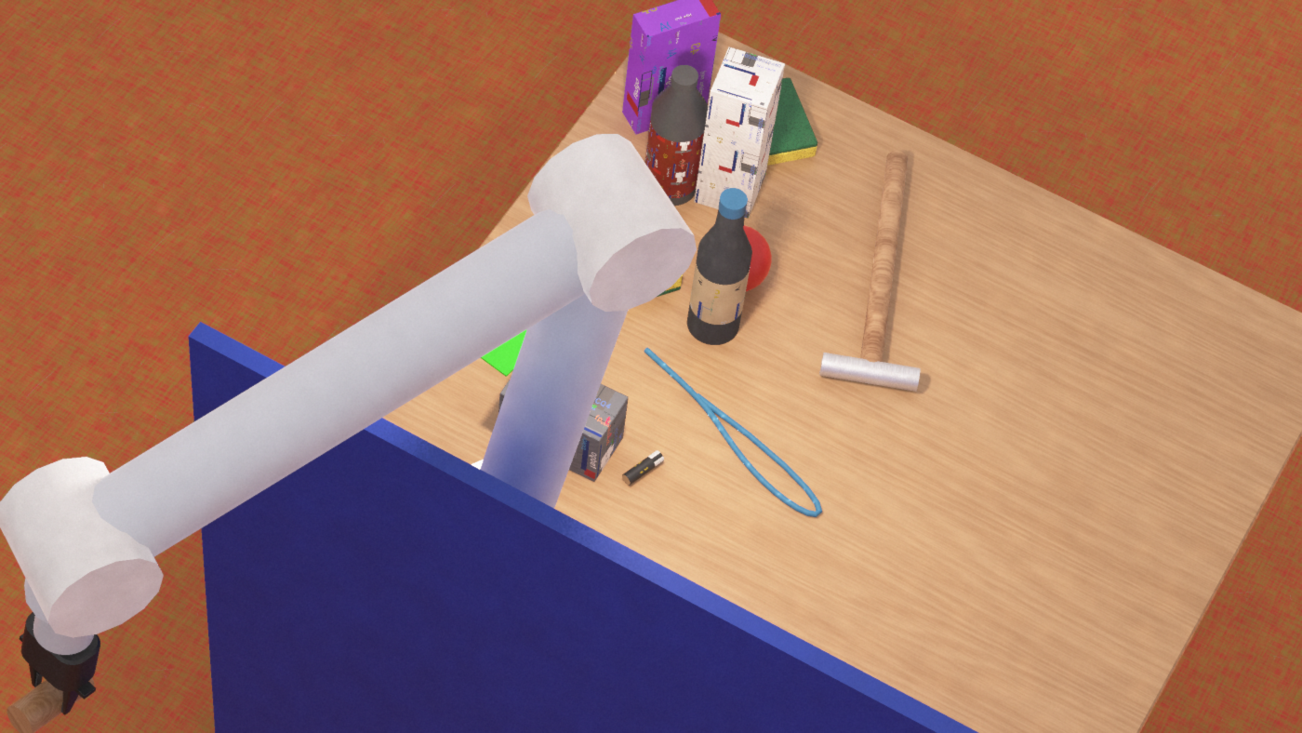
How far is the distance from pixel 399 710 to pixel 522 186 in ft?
4.568

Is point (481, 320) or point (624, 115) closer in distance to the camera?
point (481, 320)

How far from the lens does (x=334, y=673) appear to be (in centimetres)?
335.9

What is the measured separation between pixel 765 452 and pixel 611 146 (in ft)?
2.386

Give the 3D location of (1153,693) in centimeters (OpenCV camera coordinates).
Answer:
(53.4, 34.8, 338.1)

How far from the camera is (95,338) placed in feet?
14.353

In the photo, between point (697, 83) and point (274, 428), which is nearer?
point (274, 428)

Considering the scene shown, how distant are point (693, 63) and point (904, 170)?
27.9cm

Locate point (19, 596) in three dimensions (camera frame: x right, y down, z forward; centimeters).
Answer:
(-82.0, 29.9, 413.3)

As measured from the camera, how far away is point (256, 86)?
4.652m

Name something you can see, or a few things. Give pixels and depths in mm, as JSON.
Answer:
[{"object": "box", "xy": [667, 50], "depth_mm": 3656}, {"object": "battery", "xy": [643, 467], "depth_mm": 3477}]

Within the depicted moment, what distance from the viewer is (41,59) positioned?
464.9 cm

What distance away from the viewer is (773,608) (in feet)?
11.166

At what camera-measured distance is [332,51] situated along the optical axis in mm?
4702

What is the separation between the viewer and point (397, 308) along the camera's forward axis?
112.08 inches

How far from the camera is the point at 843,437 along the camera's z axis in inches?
139.27

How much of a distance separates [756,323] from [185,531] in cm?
96.4

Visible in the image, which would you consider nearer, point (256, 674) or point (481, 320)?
point (481, 320)
